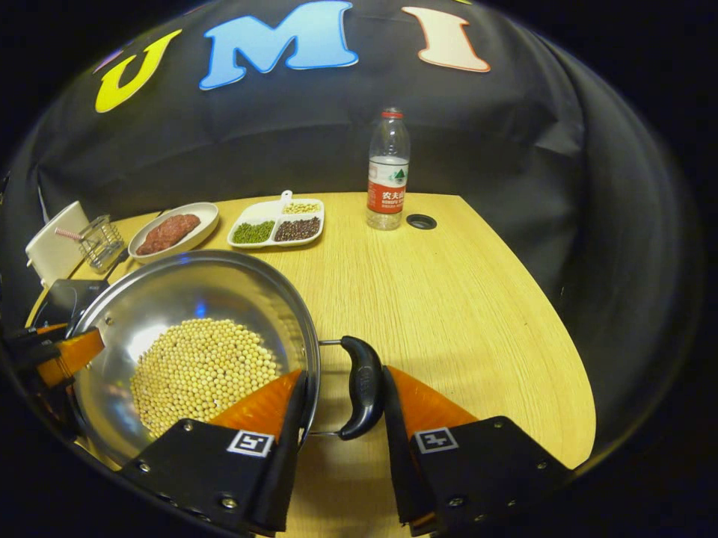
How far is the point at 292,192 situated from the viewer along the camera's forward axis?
0.521 m

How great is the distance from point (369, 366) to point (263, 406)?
0.210 ft

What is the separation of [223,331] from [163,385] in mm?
97

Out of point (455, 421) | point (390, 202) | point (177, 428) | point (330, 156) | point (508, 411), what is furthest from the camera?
point (330, 156)

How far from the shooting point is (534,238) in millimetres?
501

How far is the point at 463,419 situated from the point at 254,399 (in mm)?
100

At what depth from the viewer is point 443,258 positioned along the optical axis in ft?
1.098

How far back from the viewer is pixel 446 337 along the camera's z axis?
0.749ft

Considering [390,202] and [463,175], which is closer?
[390,202]

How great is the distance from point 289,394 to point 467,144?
0.572m

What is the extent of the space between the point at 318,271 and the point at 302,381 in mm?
204

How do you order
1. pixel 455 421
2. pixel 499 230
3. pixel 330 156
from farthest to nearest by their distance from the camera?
pixel 499 230
pixel 330 156
pixel 455 421

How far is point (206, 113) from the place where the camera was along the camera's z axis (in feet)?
1.139

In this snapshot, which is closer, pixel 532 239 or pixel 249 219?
pixel 249 219

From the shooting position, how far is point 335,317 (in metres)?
0.253

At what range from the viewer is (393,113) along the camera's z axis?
27.2cm

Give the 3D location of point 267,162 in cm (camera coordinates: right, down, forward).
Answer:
(-20.0, -27.4, 46.3)

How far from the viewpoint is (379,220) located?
0.383 meters

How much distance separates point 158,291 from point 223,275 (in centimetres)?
9.4

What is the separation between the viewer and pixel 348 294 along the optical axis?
281mm

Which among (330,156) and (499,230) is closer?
(330,156)

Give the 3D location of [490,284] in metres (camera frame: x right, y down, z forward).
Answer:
(0.178, 0.022, 0.291)

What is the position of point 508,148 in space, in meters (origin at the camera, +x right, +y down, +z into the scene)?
(0.353, -0.317, 0.410)
